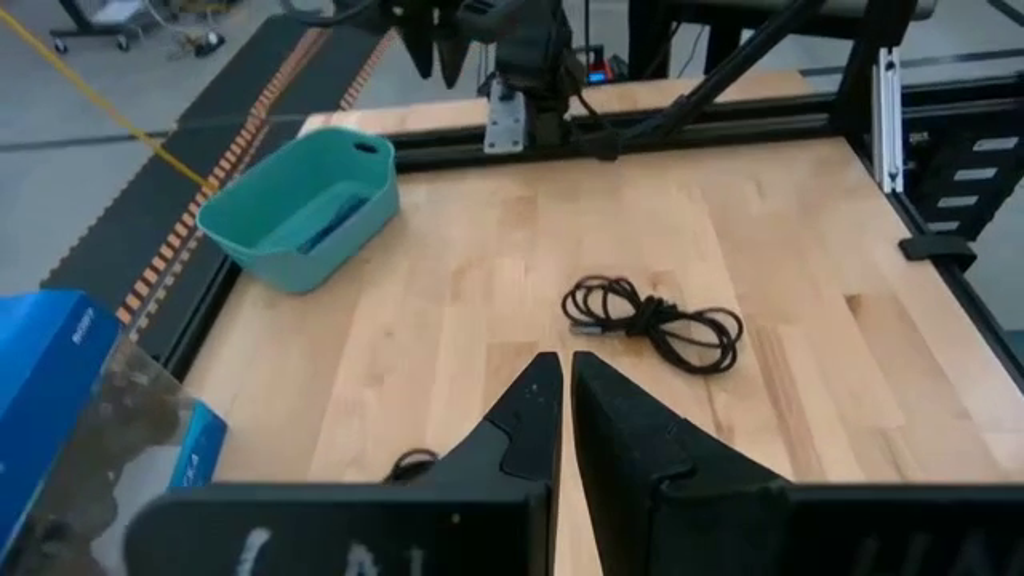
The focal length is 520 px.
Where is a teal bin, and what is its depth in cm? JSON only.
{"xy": [293, 218], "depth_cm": 63.8}
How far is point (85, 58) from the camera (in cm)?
351.3
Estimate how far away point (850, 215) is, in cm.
53.7
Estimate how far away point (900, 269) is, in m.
0.482
